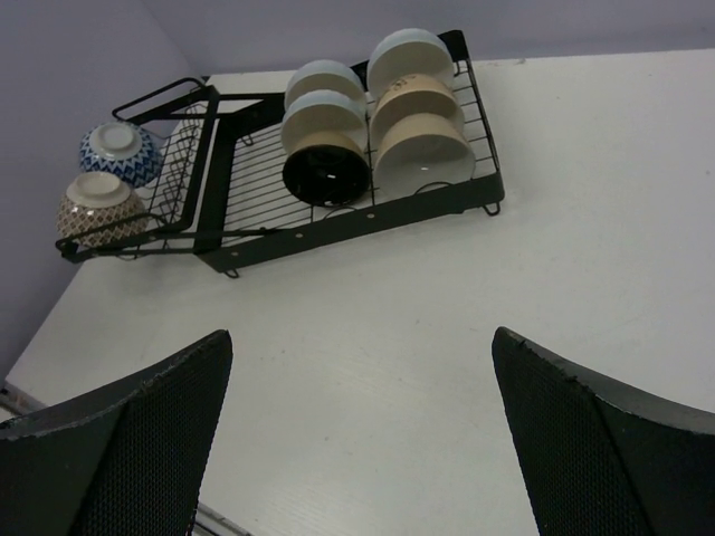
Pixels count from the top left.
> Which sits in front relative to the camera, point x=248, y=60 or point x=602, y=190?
Point x=602, y=190.
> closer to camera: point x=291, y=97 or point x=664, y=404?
Point x=664, y=404.
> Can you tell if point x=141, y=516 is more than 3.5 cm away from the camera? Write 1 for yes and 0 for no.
1
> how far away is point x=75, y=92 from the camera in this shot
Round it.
77 cm.
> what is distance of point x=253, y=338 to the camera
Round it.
56 cm.
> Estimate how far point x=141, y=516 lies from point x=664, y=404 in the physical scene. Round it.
10 cm.
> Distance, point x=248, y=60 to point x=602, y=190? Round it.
71 cm.
